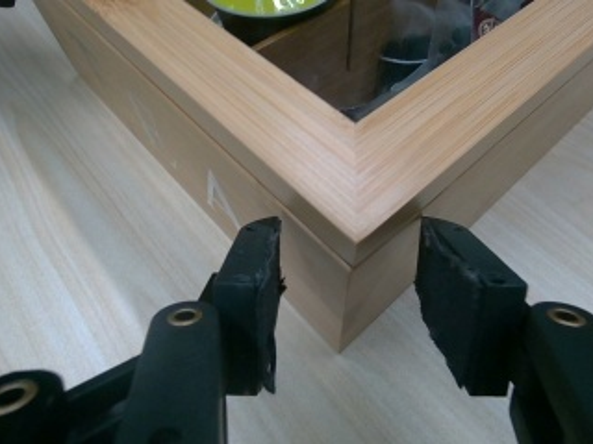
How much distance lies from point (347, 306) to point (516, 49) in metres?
0.087

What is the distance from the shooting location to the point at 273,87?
103 millimetres

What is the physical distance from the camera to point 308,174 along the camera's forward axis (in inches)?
3.54

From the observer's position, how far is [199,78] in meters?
0.103

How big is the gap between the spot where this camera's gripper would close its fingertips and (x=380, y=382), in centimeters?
6.6

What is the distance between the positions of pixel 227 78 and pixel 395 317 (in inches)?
4.31

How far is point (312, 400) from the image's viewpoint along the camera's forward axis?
14.5 centimetres

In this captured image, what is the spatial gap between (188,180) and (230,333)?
0.120 metres

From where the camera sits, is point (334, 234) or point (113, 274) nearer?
point (334, 234)

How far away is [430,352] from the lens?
15.1 cm

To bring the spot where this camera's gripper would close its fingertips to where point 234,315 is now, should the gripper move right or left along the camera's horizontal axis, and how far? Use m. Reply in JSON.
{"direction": "left", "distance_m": 0.024}

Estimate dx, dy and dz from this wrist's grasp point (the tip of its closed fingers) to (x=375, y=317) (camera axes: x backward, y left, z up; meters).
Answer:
(-0.045, -0.017, -0.031)

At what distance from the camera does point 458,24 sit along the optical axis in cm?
14.0

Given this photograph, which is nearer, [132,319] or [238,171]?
[238,171]

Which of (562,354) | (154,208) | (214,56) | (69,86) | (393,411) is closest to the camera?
(562,354)

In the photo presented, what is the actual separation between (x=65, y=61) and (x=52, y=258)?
0.146 m

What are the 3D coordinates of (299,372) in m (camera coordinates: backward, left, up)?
(-0.150, -0.001, -0.056)

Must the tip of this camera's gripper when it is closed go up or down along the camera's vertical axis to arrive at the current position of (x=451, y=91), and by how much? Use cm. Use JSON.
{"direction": "up", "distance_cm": 4.0}

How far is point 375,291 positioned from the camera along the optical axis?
109 millimetres

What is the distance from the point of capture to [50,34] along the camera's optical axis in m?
0.277

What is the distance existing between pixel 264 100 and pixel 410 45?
4.08 inches

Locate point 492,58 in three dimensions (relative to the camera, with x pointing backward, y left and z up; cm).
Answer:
(-10.9, -5.4, 4.5)

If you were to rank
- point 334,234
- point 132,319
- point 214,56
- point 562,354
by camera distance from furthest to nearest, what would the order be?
point 132,319
point 214,56
point 334,234
point 562,354

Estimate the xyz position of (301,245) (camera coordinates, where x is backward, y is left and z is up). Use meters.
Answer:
(-0.094, -0.001, -0.005)

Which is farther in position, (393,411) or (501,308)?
(393,411)

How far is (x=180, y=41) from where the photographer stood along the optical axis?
109mm

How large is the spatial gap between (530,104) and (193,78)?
3.46 inches
